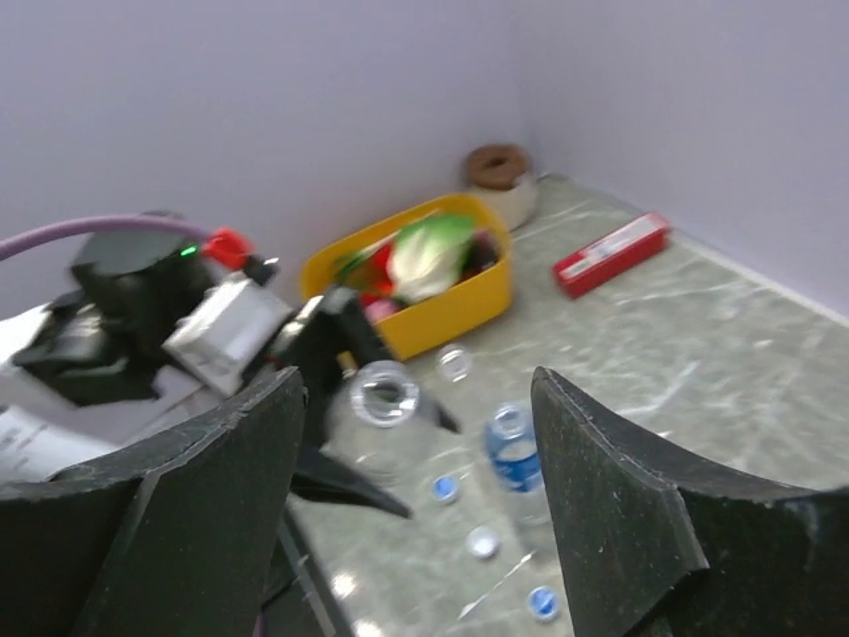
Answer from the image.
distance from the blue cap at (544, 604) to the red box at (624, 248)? 0.506 m
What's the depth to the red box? 0.791 m
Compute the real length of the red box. 0.195 m
